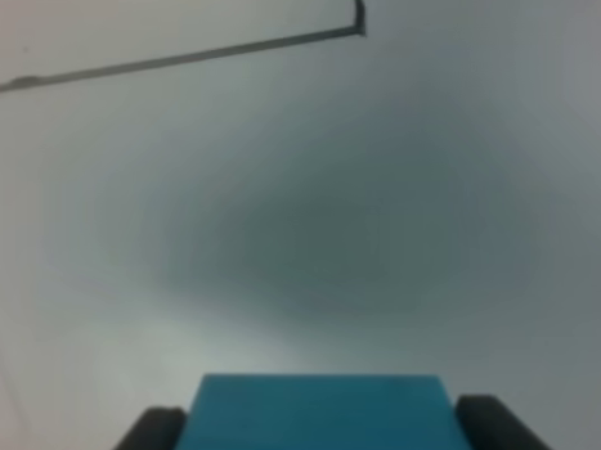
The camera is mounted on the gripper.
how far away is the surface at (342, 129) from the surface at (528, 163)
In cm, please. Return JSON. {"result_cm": 5.3}
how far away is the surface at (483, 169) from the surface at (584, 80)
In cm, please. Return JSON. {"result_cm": 3.6}
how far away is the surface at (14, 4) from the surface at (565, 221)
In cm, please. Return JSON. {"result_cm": 16.7}
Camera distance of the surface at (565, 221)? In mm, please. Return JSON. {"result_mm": 222}
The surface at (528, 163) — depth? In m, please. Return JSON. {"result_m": 0.222}
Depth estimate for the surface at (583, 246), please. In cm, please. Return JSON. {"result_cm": 22.3}
